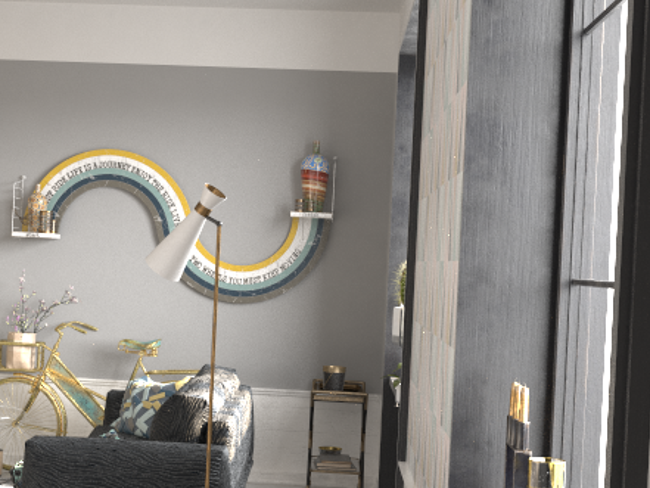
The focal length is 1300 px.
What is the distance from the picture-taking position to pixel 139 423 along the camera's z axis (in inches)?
276

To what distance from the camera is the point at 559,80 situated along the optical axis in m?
3.19

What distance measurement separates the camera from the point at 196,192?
8.28 m

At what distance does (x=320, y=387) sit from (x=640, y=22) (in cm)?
664

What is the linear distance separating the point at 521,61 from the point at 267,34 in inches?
206

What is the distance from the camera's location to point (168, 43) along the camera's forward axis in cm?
830

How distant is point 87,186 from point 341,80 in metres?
1.75

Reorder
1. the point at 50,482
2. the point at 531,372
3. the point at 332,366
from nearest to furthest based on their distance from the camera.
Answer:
1. the point at 531,372
2. the point at 50,482
3. the point at 332,366

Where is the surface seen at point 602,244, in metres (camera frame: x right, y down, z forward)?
(0.66, 0.00, 3.18)

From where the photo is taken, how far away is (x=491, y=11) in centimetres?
319

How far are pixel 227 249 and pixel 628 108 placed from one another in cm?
693

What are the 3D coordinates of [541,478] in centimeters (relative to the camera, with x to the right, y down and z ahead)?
(41, 45, 254)

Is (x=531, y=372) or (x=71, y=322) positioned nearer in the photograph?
(x=531, y=372)

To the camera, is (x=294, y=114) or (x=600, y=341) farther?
(x=294, y=114)

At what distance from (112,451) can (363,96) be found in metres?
3.47

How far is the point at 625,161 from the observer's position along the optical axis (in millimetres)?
1410

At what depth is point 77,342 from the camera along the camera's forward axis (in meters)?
8.28

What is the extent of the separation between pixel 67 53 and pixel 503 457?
19.0 feet

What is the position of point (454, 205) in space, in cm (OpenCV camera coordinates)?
(37, -11, 380)

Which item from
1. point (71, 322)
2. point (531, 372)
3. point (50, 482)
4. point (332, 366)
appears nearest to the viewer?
point (531, 372)

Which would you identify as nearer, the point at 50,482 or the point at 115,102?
the point at 50,482

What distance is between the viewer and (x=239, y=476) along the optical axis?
6549 millimetres

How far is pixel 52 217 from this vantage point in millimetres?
8085
